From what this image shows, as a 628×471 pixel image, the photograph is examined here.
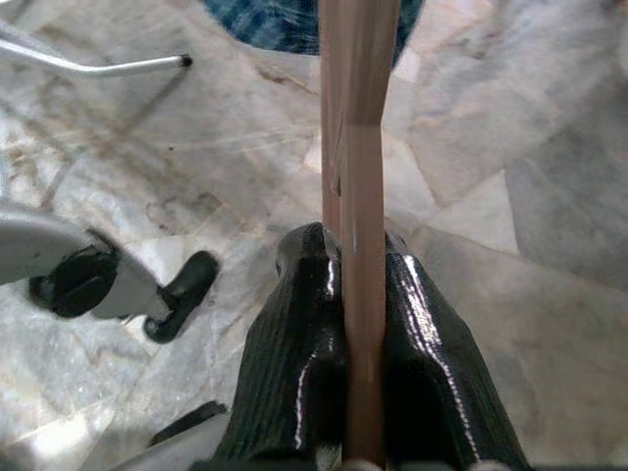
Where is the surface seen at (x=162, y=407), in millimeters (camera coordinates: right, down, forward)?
(-267, 311, 701)

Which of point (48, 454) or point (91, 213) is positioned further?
point (91, 213)

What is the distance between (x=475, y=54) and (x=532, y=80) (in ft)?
0.420

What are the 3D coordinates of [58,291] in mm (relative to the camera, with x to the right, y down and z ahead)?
(-254, 60, 395)

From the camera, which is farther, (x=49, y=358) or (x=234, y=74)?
(x=234, y=74)

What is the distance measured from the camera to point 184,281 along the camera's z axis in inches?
28.65

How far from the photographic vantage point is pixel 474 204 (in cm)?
74.9

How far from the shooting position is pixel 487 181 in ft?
2.500

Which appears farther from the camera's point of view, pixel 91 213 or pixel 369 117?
pixel 91 213

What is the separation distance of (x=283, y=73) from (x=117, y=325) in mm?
619

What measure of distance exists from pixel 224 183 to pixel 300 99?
0.243 metres

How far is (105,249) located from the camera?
44.8 centimetres

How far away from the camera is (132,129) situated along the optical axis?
0.886 meters

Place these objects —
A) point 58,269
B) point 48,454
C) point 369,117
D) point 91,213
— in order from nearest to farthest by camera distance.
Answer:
point 369,117
point 58,269
point 48,454
point 91,213

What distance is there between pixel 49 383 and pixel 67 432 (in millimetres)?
96

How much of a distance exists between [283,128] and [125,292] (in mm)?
479

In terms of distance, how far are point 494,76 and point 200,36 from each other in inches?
26.10

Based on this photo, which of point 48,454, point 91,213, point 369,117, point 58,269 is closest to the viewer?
point 369,117

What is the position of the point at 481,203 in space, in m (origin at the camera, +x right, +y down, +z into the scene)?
(0.314, -0.052, 0.748)

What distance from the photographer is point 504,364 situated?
26.58 inches

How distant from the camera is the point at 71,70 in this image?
760 mm

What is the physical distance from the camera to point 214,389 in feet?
2.288

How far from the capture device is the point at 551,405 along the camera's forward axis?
0.653m
